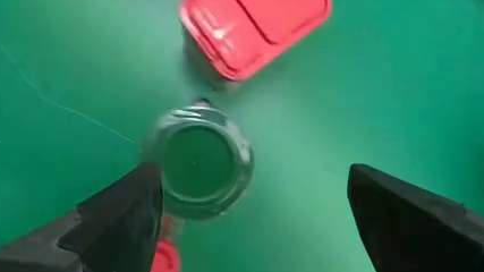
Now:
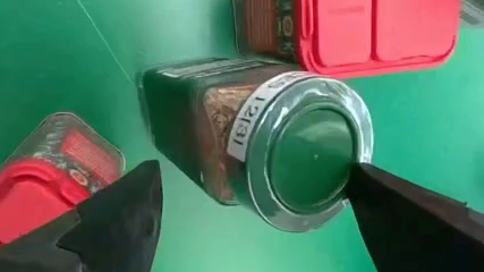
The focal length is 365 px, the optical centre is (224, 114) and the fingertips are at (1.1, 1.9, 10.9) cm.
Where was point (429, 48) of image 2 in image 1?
[308, 12]
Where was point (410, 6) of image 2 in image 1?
out of view
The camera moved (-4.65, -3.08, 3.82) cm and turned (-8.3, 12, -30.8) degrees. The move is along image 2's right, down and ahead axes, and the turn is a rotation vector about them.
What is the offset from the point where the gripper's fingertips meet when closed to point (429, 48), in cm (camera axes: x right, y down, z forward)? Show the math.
Match in image 1: (308, 12)
Lens distortion: small
Without the rotation = (308, 12) rotated by (8.3, -12, 30.8) degrees = (289, -1)
Disparity in x = 289 − 429 = -140 px
Pixels from centre = 289 − 224 = 65 px
Depth = (focal length × move right − pixels from centre × move ahead) / disparity = (365 × (-4.65) − 65 × 3.82) / (-140) = (-1697.25 − 248.3) / (-140) = -1945.55 / (-140) = 13.9 cm
Right of the camera = (x − centre x) × depth / focal length = (429 − 224) × 13.9 / 365 = 7.8 cm
Down from the camera = (y − centre y) × depth / focal length = (48 − 114) × 13.9 / 365 = -2.5 cm
Offset = (right, down, depth) − fingertips = (7.8, -2.5, 13.9) − (1.1, 1.9, 10.9) = (6.7, -4.4, 3.0) cm
Between the fingers? no
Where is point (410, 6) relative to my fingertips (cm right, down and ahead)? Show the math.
Match in image 1: out of view, so can't triangulate
Depth by eye ≈ 13.2 cm
Right of the camera = (x − centre x) × depth / focal length = (410 − 224) × 13.2 / 365 = 6.7 cm
Down from the camera = (y − centre y) × depth / focal length = (6 − 114) × 13.2 / 365 = -3.9 cm
Offset = (right, down, depth) − fingertips = (6.7, -3.9, 13.2) − (1.1, 1.9, 10.9) = (5.6, -5.8, 2.3) cm
Between the fingers? no
